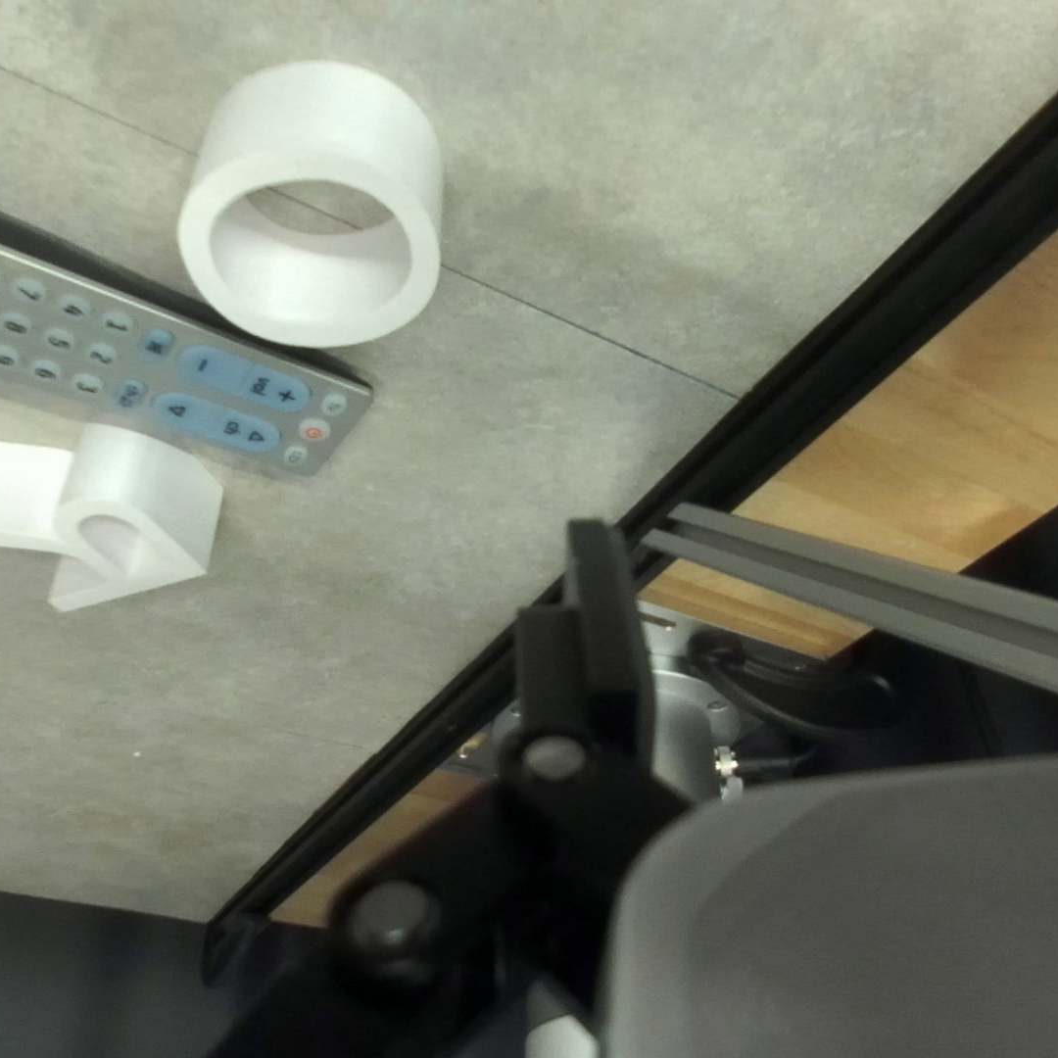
Which object has the greater depth, the white bracket near <116, 501> or the white tape roll near <312, 122>? -> I'd go with the white bracket.
For a two-finger grasp, how wide is the white tape roll near <312, 122> (mm)? -> It measures about 62 millimetres.
